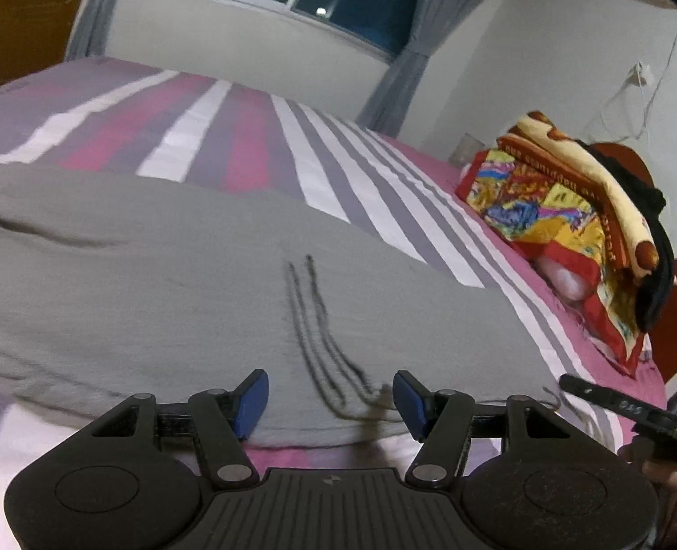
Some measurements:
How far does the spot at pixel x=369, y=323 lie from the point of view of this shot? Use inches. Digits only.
10

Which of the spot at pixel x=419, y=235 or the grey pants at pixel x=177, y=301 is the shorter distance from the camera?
grey pants at pixel x=177, y=301

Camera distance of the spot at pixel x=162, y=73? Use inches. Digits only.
33

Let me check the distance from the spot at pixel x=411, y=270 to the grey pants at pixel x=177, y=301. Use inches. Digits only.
9

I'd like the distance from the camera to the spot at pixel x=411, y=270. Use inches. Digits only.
13

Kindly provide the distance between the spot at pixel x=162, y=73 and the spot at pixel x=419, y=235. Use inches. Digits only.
39

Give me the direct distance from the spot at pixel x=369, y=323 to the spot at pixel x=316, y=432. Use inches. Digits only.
4

